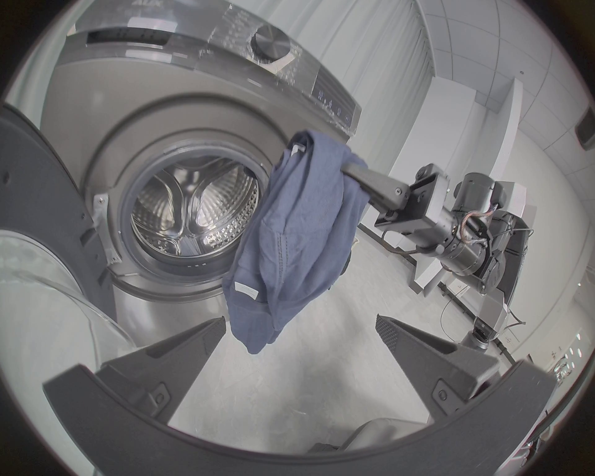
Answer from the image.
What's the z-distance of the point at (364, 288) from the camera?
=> 1190 mm
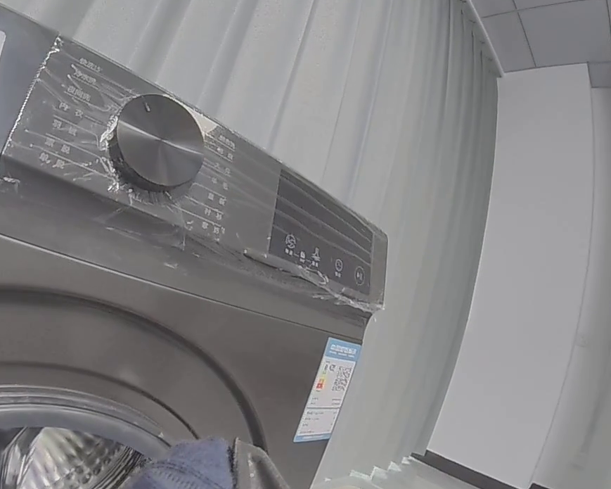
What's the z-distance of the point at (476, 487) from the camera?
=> 1983 mm
